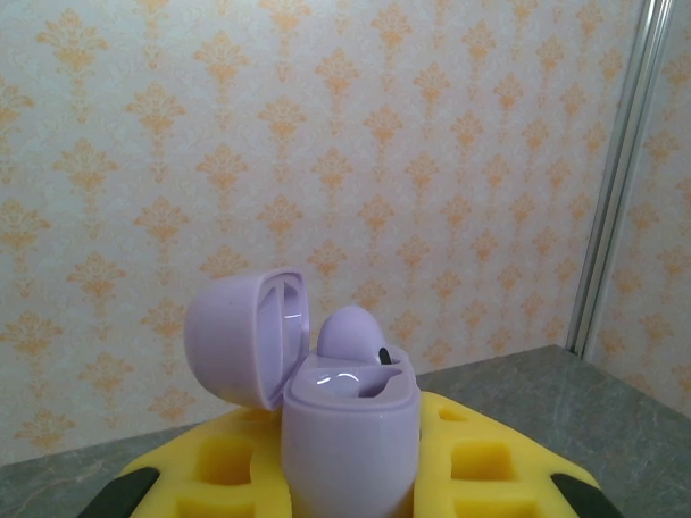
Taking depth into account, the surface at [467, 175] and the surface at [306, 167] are 265 millimeters apart.
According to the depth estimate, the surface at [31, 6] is 416 millimeters from the camera.
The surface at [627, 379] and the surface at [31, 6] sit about 1042 millimeters from each other.
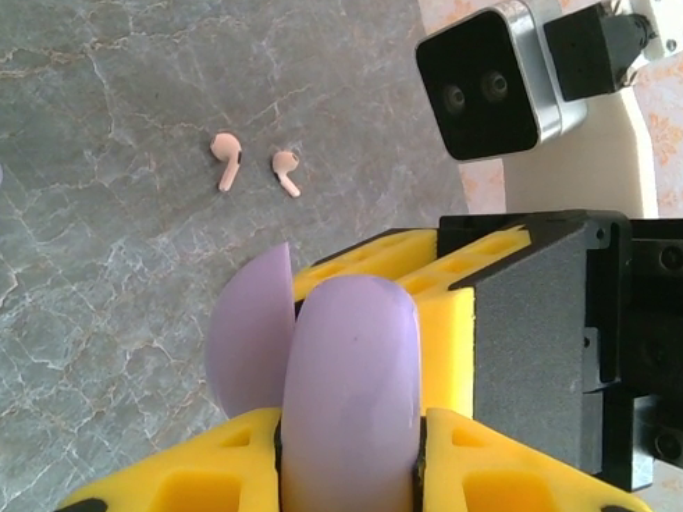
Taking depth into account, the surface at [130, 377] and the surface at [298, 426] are 192 millimeters apart.
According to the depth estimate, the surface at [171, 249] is 274 millimeters from the camera.
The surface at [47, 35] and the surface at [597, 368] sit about 249 millimeters from each other.
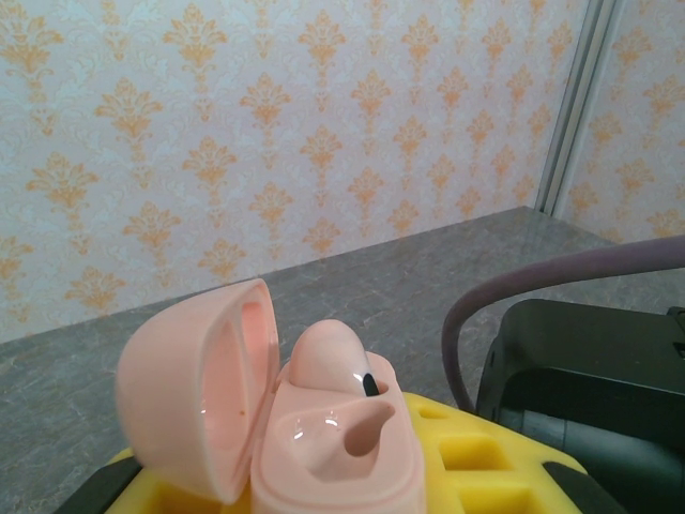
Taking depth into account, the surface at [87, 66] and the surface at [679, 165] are 786 millimeters apart.
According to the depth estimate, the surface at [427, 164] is 640 millimeters from the camera.
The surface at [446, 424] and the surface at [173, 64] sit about 442 millimeters from each other.
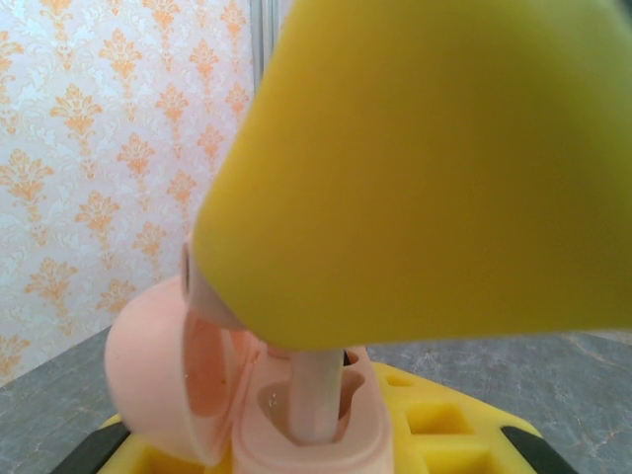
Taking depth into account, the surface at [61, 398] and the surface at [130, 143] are 316 millimeters apart.
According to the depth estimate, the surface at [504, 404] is 413 millimeters from the camera.
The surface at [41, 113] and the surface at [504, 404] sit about 587 millimeters from each other.
